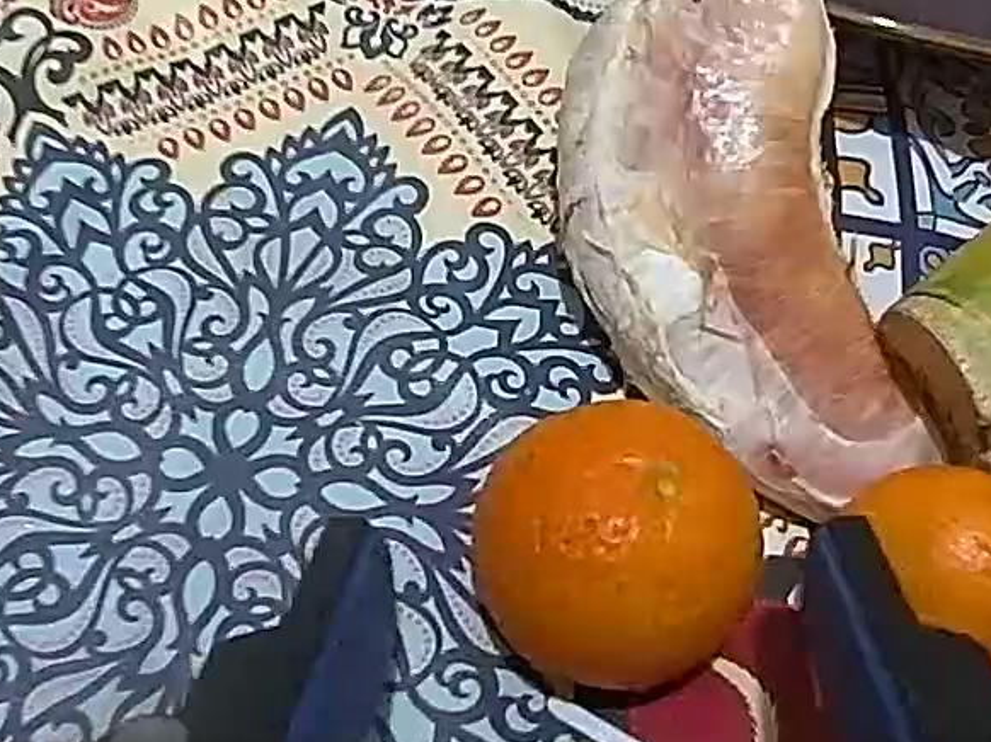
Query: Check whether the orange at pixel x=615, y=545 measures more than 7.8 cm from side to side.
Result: No
